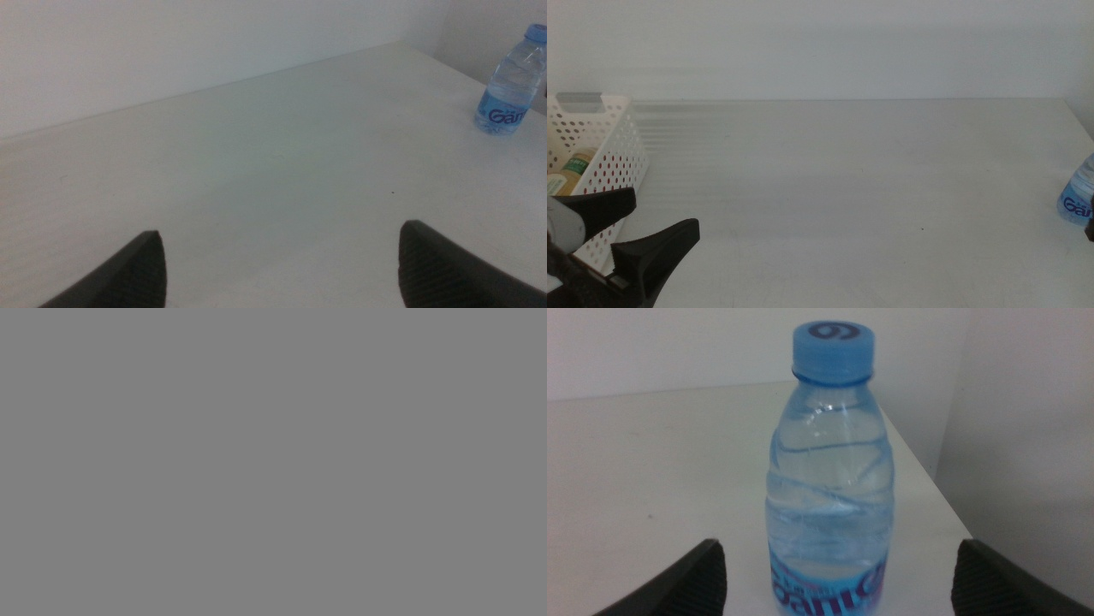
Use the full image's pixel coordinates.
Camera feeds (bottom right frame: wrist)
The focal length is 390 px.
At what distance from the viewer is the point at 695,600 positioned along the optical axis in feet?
0.310

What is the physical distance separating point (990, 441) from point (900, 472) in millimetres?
202

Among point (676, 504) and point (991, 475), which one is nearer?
point (676, 504)

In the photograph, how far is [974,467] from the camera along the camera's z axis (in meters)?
0.540

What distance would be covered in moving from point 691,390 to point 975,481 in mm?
397

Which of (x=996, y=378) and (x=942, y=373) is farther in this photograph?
(x=942, y=373)

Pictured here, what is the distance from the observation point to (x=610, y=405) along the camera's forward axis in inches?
17.26

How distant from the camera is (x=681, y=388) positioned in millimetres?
478

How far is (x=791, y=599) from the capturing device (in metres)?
0.200

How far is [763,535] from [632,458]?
0.160 meters

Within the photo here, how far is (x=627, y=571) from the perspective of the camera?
0.844ft

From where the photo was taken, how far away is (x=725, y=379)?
0.486m

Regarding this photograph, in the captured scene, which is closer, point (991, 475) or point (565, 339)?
point (565, 339)

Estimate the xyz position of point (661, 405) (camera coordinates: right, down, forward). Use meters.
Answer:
(-0.182, -0.063, 0.444)

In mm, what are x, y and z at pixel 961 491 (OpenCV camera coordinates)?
(210, 45, 581)

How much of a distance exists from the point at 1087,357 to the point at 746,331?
349mm

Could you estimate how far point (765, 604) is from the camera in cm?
24.1
